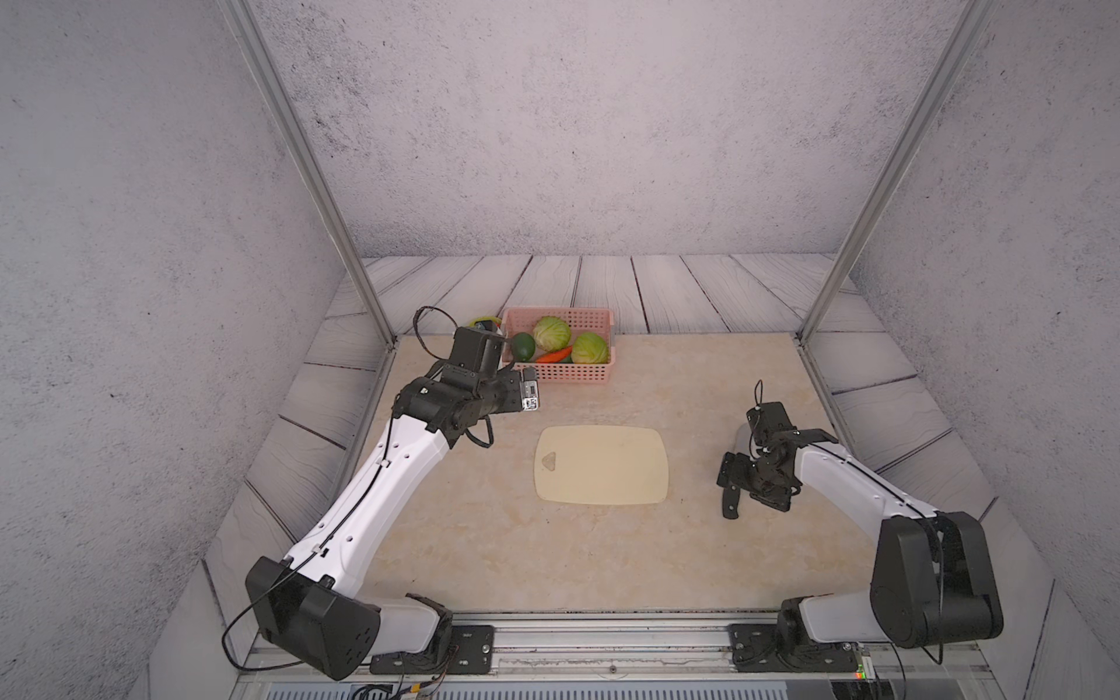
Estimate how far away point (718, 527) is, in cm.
89.1
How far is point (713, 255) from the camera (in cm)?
107.8
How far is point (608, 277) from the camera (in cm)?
112.4
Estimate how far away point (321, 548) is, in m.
0.411
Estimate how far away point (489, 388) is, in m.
0.628
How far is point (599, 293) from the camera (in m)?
1.165
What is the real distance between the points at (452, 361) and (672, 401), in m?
0.668
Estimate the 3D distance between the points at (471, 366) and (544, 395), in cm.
55.1
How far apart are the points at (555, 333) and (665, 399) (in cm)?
33.0
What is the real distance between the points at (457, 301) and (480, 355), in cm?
65.9
